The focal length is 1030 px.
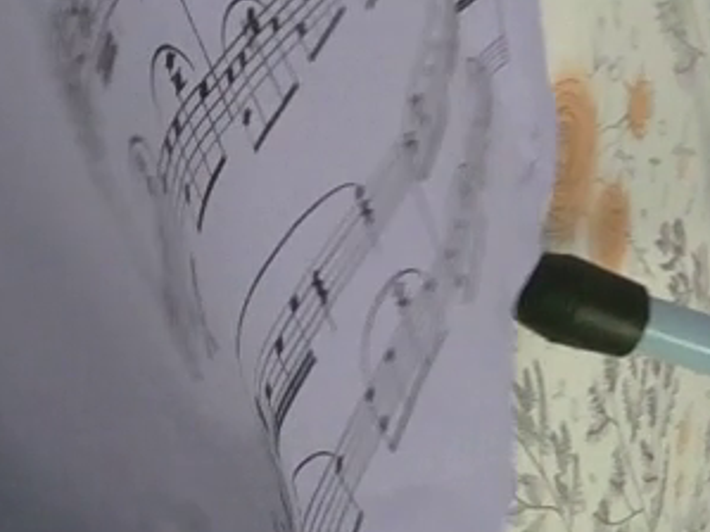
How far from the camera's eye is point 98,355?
0.123m

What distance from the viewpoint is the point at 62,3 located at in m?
0.113

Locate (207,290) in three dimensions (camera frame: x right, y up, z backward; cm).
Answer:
(-2.0, -0.3, -14.0)

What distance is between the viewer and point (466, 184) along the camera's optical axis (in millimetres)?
207

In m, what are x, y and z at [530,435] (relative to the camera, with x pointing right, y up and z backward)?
(0.042, -0.041, -0.256)

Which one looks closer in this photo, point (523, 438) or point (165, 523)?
point (165, 523)

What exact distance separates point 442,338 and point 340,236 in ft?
0.149

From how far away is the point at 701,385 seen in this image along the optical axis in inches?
15.24

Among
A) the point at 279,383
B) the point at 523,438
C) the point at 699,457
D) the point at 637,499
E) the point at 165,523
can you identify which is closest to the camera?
the point at 165,523

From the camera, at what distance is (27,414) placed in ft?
0.379

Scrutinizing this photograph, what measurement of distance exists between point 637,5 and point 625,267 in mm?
73

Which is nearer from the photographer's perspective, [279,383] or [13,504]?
[13,504]

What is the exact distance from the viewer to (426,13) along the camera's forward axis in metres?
0.186

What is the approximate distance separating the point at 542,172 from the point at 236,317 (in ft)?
0.370

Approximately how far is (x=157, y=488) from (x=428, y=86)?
9.2 cm

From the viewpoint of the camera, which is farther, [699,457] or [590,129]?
[699,457]

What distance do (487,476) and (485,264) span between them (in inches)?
1.94

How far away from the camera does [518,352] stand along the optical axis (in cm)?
24.3

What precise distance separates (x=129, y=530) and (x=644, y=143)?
0.216m

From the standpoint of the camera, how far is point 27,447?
0.380 feet

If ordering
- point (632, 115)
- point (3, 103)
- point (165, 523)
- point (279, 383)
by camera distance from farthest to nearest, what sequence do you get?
1. point (632, 115)
2. point (279, 383)
3. point (165, 523)
4. point (3, 103)

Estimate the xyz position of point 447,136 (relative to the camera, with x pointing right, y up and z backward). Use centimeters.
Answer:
(1.7, 2.5, -19.9)

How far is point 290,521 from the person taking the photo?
0.546ft
